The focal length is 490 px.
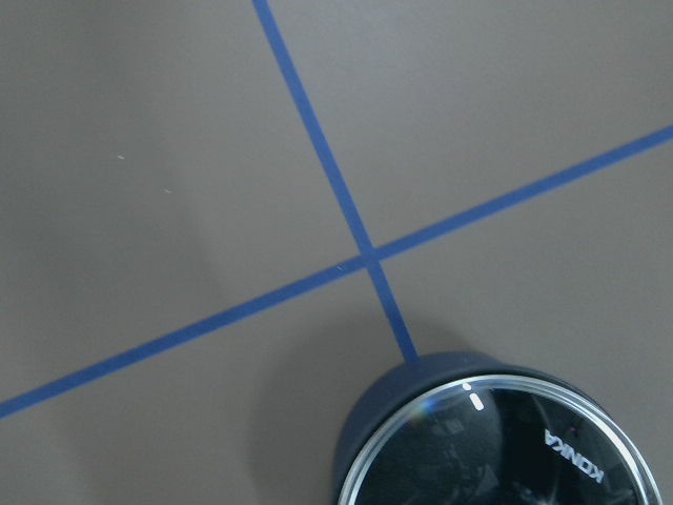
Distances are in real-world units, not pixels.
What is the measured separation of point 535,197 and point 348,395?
0.194 meters

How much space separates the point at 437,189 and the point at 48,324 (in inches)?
11.22

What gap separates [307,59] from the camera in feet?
1.139

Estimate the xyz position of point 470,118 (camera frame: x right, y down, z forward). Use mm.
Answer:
(96, -98, 351)

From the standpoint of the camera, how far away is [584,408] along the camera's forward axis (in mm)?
265

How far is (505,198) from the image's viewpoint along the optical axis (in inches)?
13.81

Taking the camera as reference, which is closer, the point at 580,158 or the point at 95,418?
the point at 95,418

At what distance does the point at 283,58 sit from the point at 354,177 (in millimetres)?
98

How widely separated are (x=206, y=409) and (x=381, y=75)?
0.868 feet

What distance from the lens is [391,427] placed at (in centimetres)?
25.7

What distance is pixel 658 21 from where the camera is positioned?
0.361 meters

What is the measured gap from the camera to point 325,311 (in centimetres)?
34.2

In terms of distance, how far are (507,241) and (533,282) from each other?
0.035 metres

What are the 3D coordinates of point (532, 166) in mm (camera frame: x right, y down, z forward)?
(142, -63, 352)

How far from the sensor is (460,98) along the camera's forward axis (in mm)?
351

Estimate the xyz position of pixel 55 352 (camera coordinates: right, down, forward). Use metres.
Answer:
(-0.192, 0.067, 0.332)

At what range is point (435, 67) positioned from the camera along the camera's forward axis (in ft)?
1.153

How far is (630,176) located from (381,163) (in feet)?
0.601

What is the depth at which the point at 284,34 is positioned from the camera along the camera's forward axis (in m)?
0.347
